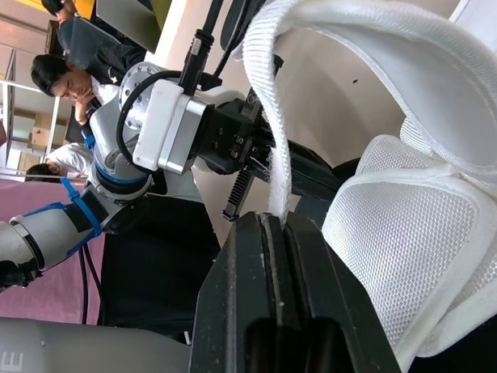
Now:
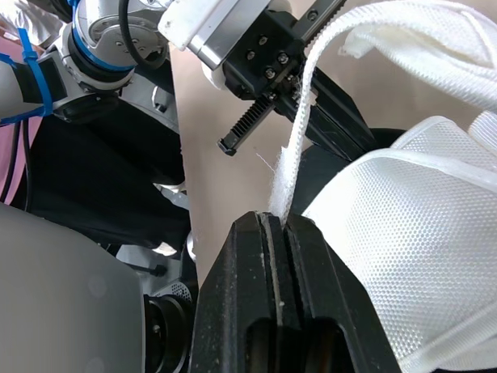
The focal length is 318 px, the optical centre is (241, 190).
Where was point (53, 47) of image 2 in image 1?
[88, 182]
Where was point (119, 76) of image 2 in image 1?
[140, 185]
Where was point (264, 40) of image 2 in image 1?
[222, 131]
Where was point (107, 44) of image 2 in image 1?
[121, 167]
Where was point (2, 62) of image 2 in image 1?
[56, 209]
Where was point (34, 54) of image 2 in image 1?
[76, 193]
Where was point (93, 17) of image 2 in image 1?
[104, 153]
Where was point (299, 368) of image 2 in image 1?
on the gripper
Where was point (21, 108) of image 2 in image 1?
[78, 238]
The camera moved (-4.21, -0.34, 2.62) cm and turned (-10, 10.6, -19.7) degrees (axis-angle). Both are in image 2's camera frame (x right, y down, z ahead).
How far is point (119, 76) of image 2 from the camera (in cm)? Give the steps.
Same point in image 1: (140, 185)
Lens distortion: small
Without the rotation = (140, 185) rotated by (10, -10.6, 19.7) degrees = (86, 78)
Parallax in x = 86 - 119 = -33 px
Pixels from centre = 86 - 241 = -155 px
Depth = (focal length · move right - pixels from centre · move ahead) / parallax = (318 · (-4.21) - (-155) · 2.62) / (-33) = (-1338.78 - (-406.1)) / (-33) = -932.68 / (-33) = 28.3 cm
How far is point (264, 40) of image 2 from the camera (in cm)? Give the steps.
Same point in image 1: (222, 131)
Lens distortion: small
Without the rotation = (222, 131) rotated by (10, -10.6, 19.7) degrees = (193, 56)
Parallax in x = 193 - 264 = -71 px
Pixels from centre = 193 - 241 = -48 px
Depth = (focal length · move right - pixels from centre · move ahead) / parallax = (318 · (-4.21) - (-48) · 2.62) / (-71) = (-1338.78 - (-125.76)) / (-71) = -1213.02 / (-71) = 17.1 cm
